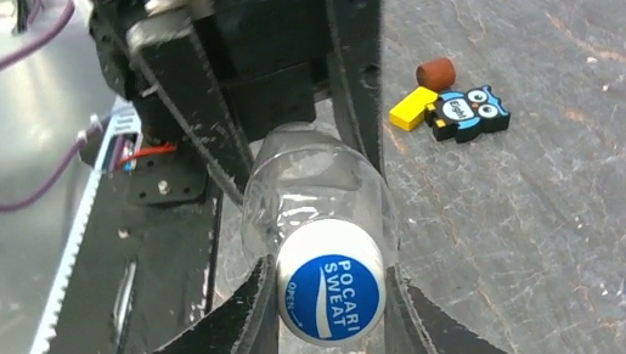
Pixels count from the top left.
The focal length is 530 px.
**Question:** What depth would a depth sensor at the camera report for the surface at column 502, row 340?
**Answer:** 0.34 meters

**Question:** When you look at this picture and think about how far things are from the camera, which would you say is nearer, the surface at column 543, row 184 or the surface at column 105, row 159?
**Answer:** the surface at column 543, row 184

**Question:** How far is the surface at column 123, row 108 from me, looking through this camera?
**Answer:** 0.58 meters

